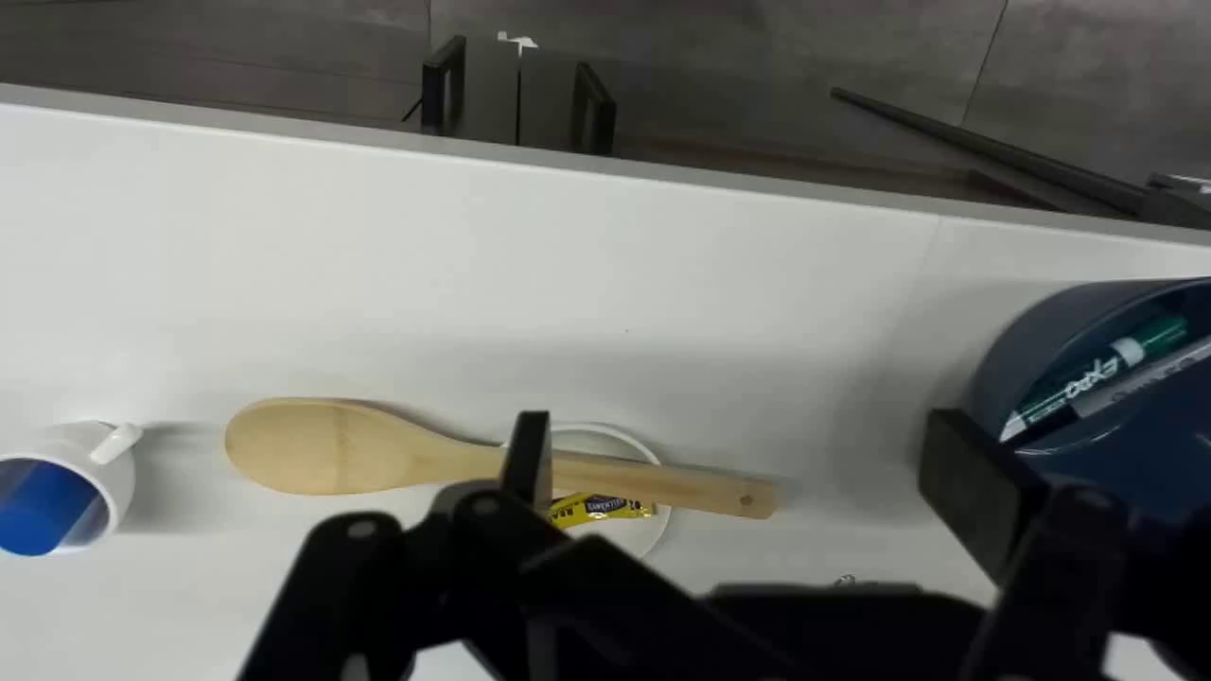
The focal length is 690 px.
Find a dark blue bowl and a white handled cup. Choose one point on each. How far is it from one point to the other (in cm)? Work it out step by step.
Dark blue bowl: pixel (1032, 350), depth: about 36.6 cm
White handled cup: pixel (116, 478), depth: about 34.8 cm
Difference in the image plane: about 47.4 cm
Depth difference = 36.6 - 34.8 = 1.8 cm
Total distance = sqrt(difference in the image plane^2 + depth difference^2) = sqrt(47.4^2 + 1.8^2) = 47.4 cm
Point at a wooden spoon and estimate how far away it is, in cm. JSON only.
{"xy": [416, 460], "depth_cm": 36.6}
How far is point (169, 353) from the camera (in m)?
0.353
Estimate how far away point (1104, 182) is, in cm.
57.0
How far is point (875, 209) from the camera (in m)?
0.357
